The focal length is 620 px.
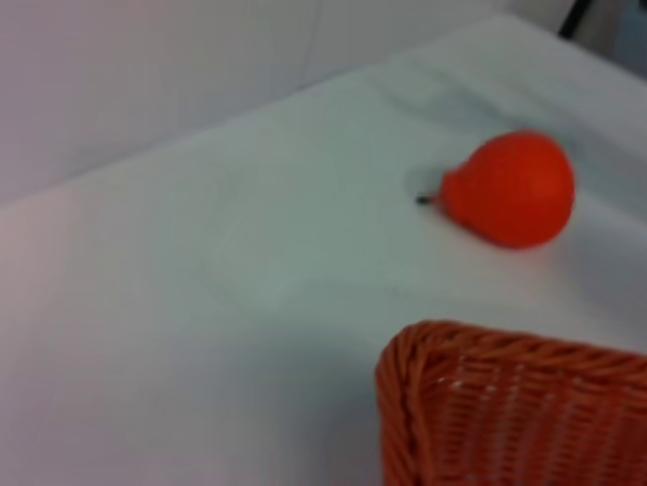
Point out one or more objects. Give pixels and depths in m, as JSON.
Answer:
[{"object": "tabletop", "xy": [202, 285], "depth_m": 0.369}, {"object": "yellow basket", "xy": [506, 416], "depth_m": 0.308}, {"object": "red pear", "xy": [511, 188], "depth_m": 0.432}]

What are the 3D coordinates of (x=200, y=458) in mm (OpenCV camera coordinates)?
(-58, 101, 291)

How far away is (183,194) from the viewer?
1.388 feet

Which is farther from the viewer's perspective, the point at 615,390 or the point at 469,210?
the point at 469,210

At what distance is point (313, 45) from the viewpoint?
0.519 metres

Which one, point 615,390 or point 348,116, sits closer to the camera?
point 615,390

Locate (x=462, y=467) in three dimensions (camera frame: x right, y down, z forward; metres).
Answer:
(0.071, 0.115, 0.321)

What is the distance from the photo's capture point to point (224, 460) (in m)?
0.294

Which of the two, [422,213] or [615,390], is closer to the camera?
[615,390]

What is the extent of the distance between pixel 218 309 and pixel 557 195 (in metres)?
0.243

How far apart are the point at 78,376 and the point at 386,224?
238mm

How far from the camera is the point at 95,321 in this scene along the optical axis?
33.2 centimetres

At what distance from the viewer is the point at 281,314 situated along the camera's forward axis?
1.205ft

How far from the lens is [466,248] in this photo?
0.458 metres

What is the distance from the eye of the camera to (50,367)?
30.6 centimetres

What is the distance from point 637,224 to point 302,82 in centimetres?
31.5

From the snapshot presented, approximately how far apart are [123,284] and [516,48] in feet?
1.998

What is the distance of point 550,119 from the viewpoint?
0.652 metres
